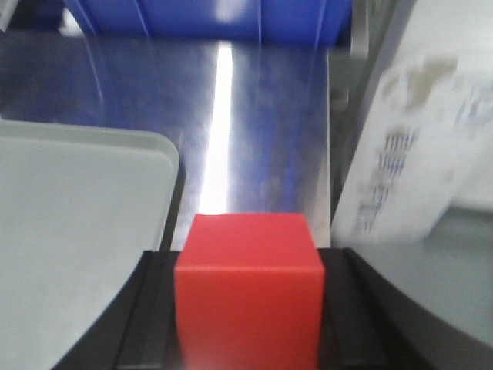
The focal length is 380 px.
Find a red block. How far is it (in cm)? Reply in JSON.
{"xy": [249, 270], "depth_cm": 8.0}
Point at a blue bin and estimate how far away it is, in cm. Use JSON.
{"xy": [302, 22], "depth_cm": 42.0}
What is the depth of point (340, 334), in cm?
7.7
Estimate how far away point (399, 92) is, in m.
0.758
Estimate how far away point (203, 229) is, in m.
0.099
